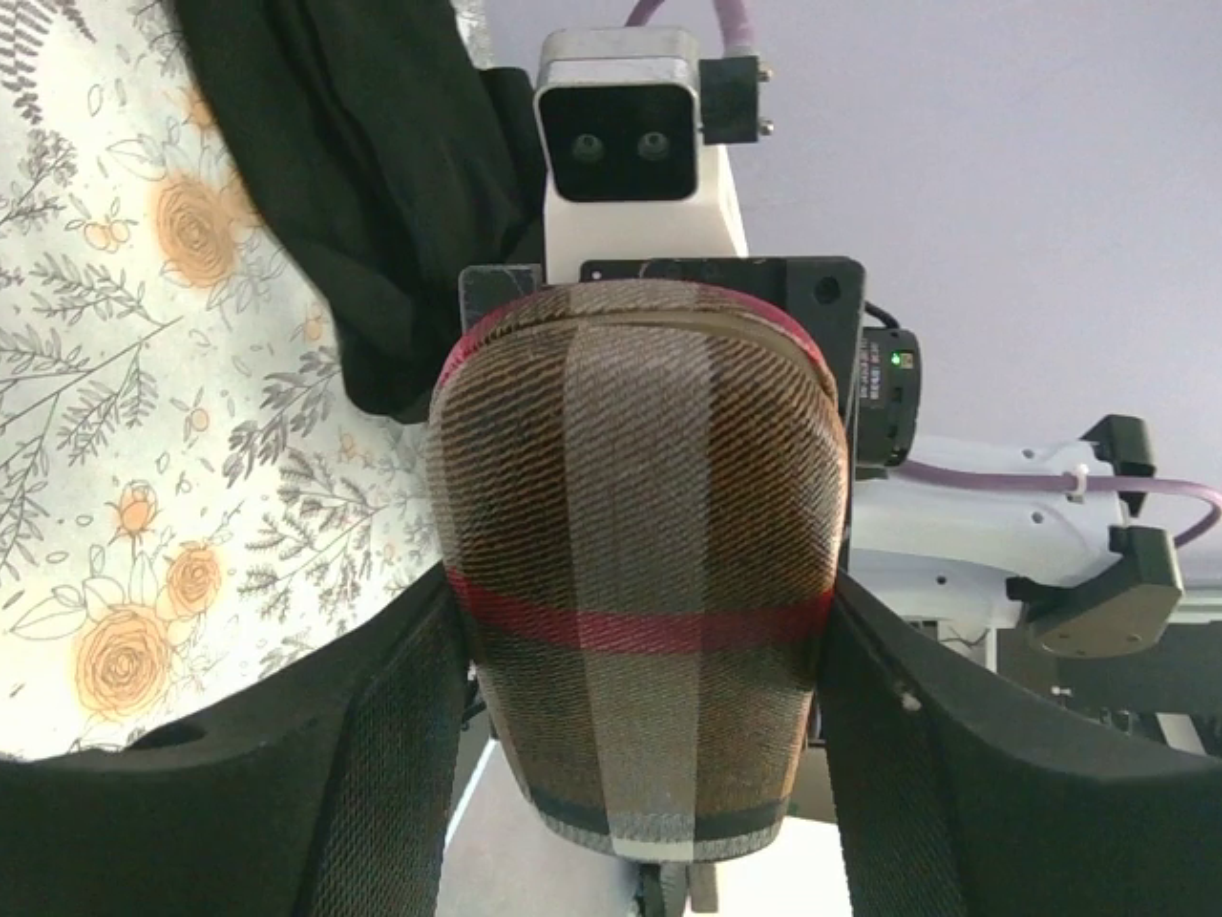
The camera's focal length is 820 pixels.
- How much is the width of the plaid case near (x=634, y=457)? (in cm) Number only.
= 5.8
